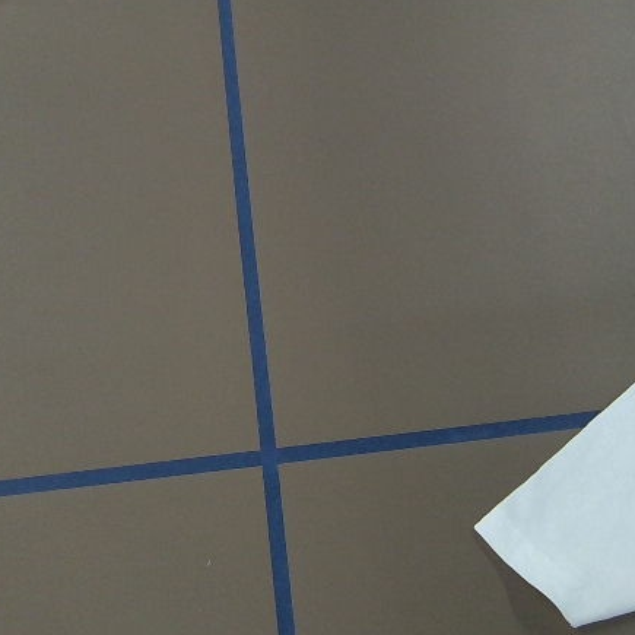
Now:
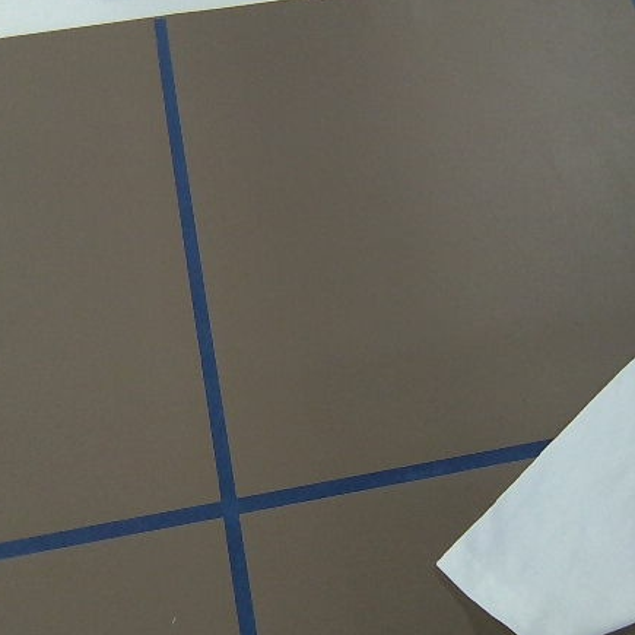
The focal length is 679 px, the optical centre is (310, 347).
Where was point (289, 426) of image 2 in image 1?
[333, 380]
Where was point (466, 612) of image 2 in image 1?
[502, 577]
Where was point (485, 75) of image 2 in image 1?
[556, 29]
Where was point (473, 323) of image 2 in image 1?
[528, 286]
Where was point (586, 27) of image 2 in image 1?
out of view
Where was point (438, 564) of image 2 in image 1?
[476, 527]
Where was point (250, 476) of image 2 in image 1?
[291, 427]
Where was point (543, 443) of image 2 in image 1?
[592, 413]
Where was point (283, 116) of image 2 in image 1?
[343, 60]
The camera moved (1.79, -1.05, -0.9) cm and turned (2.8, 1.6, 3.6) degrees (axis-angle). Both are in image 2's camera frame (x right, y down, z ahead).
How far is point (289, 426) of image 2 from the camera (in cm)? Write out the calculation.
Same point in image 1: (333, 380)
Lens distortion: small
Without the rotation = (333, 380) rotated by (-2.8, -1.6, -3.6) degrees = (317, 412)
Disparity in x = 317 - 289 = 28 px
Pixels from centre = 317 - 310 = 7 px
Depth = (focal length * move right - pixels from centre * move ahead) / disparity = (679 * 1.79 - 7 * (-0.9)) / 28 = (1215.41 - (-6.3)) / 28 = 1221.71 / 28 = 43.6 cm
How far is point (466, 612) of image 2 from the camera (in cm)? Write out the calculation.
Same point in image 1: (502, 577)
Lens distortion: small
Without the rotation = (502, 577) rotated by (-2.8, -1.6, -3.6) degrees = (500, 600)
Disparity in x = 500 - 466 = 34 px
Pixels from centre = 500 - 310 = 190 px
Depth = (focal length * move right - pixels from centre * move ahead) / disparity = (679 * 1.79 - 190 * (-0.9)) / 34 = (1215.41 - (-171)) / 34 = 1386.41 / 34 = 40.8 cm
